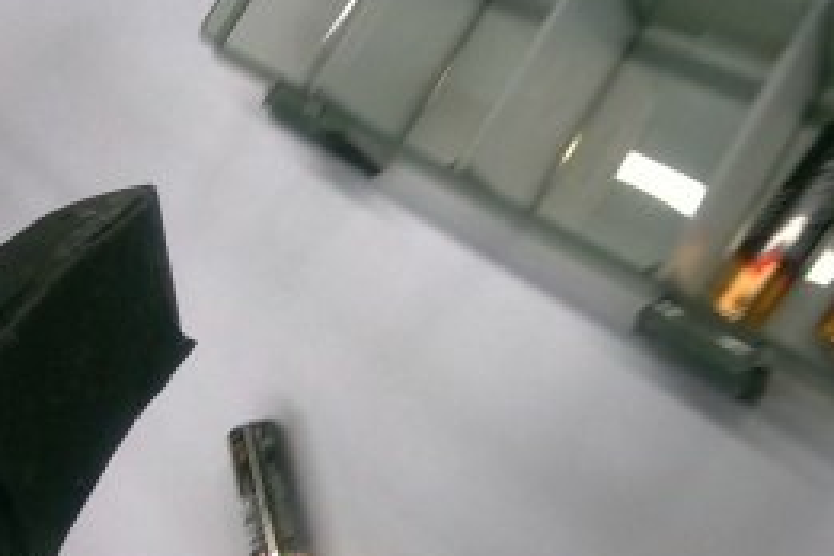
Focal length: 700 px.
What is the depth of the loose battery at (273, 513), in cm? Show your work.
Real span ≈ 1.5 cm
Edges: (246, 519), (303, 508)
Span in the image = √((303 - 246)² + (519 - 508)²) = 58 px
Distance from the camera = focal length × real span / span in the image = 700 × 1.5 / 58 = 18.1 cm
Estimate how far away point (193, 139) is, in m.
0.246
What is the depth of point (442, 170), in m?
0.150
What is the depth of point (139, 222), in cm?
7.7
